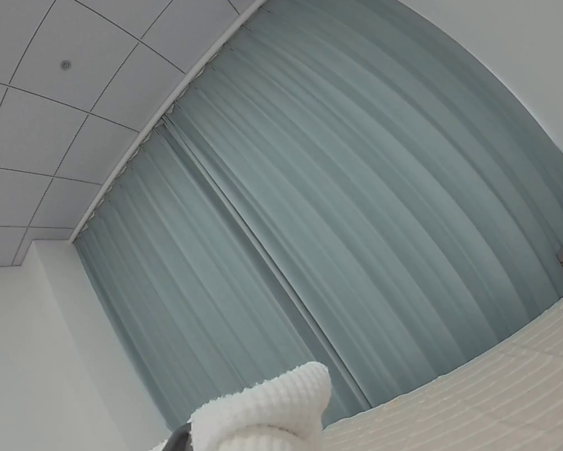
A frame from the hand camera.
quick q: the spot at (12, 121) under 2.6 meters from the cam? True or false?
True
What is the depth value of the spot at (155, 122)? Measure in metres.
2.18 meters
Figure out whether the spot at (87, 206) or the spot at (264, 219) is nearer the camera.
The spot at (264, 219)
